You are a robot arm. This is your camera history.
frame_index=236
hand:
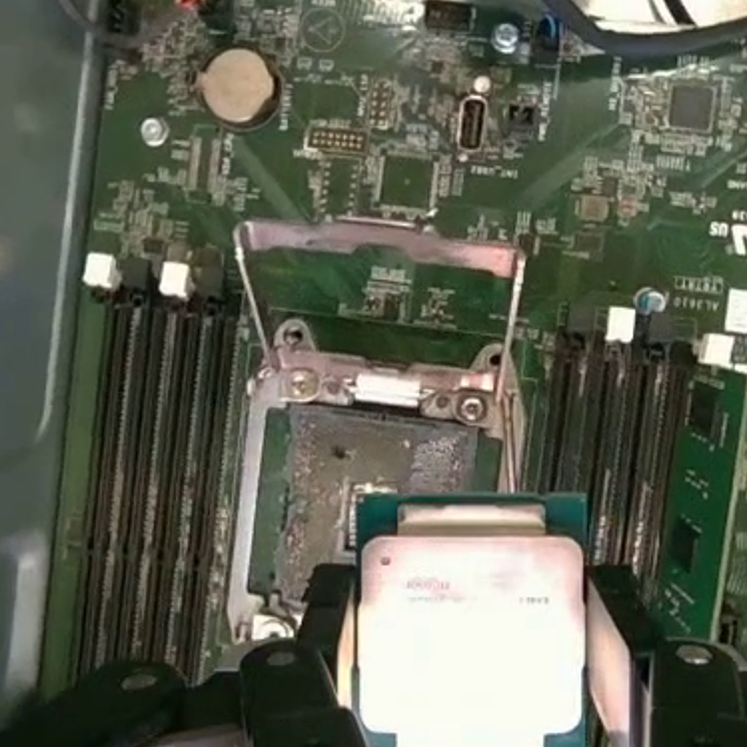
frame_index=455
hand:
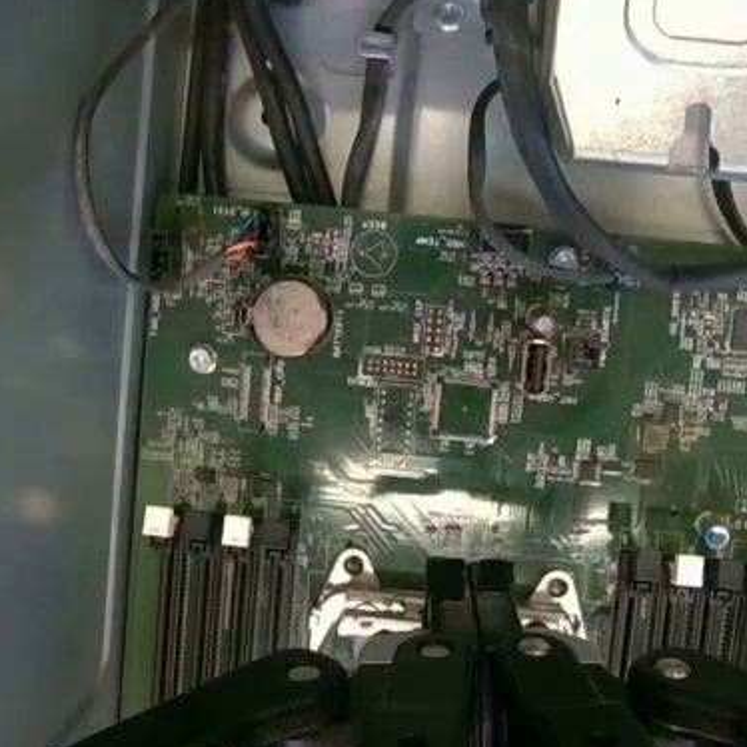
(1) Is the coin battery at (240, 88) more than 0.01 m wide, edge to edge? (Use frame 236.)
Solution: Yes.
